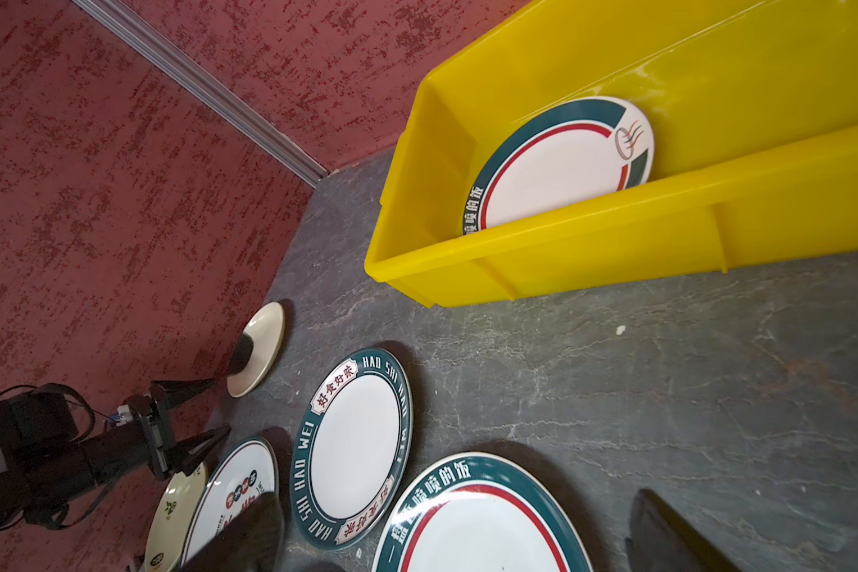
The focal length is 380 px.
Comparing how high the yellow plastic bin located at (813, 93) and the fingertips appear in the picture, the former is higher.
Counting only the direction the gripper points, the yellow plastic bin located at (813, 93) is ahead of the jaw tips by 22 cm.
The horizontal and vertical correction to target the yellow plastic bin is 24 cm right and 9 cm up.
